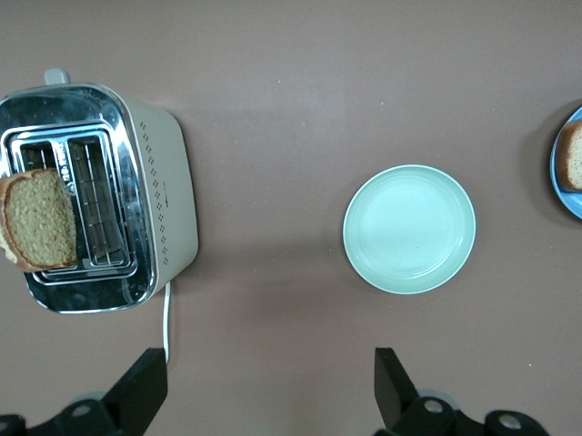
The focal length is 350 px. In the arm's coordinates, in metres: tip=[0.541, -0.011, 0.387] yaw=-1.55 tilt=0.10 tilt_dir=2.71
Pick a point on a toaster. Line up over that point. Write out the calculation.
Toaster: at (115, 150)
Spot straight below the gripper: (298, 215)
Offset right in the image: about -0.182 m
Offset up in the image: about 0.103 m
Image right, in the arm's axes = (cos(yaw), sin(yaw)) = (cos(-1.55), sin(-1.55)) = (0.021, -1.000)
Image up, in the arm's axes = (-sin(yaw), cos(yaw)) = (1.000, 0.021)
Move = offset right * image right + offset up * image up = -0.182 * (0.021, -1.000) + 0.103 * (1.000, 0.021) = (0.099, 0.184) m
New position = tip + move = (0.541, -0.011) + (0.099, 0.184) = (0.640, 0.173) m
Length of the move = sqrt(0.099^2 + 0.184^2) = 0.209 m
Lined up to begin with (within 0.02 m)? 0.209 >= 0.02, so no
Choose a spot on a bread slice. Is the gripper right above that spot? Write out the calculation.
Bread slice: at (37, 218)
Spot straight below the gripper: (298, 215)
Offset right in the image: about -0.264 m
Offset up in the image: about 0.035 m
Image right, in the arm's axes = (cos(yaw), sin(yaw)) = (cos(-1.55), sin(-1.55)) = (0.021, -1.000)
Image up, in the arm's axes = (-sin(yaw), cos(yaw)) = (1.000, 0.021)
Move = offset right * image right + offset up * image up = -0.264 * (0.021, -1.000) + 0.035 * (1.000, 0.021) = (0.029, 0.265) m
New position = tip + move = (0.541, -0.011) + (0.029, 0.265) = (0.570, 0.254) m
Length of the move = sqrt(0.029^2 + 0.265^2) = 0.267 m
Lined up (within 0.02 m)? 0.267 >= 0.02, so no
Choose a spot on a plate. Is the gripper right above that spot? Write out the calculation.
Plate: at (409, 222)
Spot straight below the gripper: (298, 215)
Offset right in the image: about 0.172 m
Offset up in the image: about -0.014 m
Image right, in the arm's axes = (cos(yaw), sin(yaw)) = (cos(-1.55), sin(-1.55)) = (0.021, -1.000)
Image up, in the arm's axes = (-sin(yaw), cos(yaw)) = (1.000, 0.021)
Move = offset right * image right + offset up * image up = 0.172 * (0.021, -1.000) + (-0.014) * (1.000, 0.021) = (-0.010, -0.172) m
New position = tip + move = (0.541, -0.011) + (-0.010, -0.172) = (0.531, -0.183) m
Length of the move = sqrt((-0.010)^2 + (-0.172)^2) = 0.172 m
Lined up (within 0.02 m)? 0.172 >= 0.02, so no
